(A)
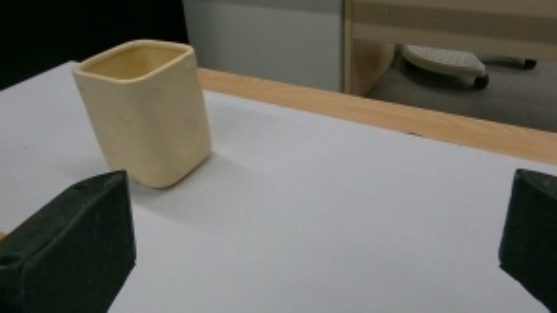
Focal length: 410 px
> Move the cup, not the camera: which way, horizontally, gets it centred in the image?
Right
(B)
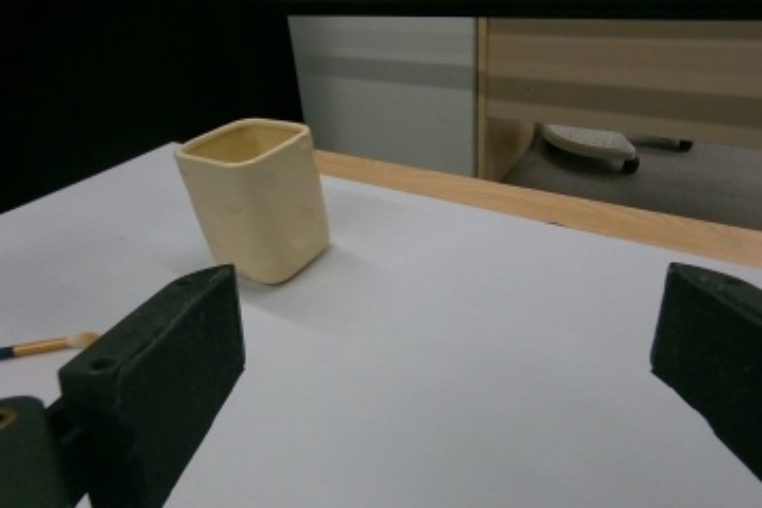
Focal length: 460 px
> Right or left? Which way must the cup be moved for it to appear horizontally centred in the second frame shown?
Right
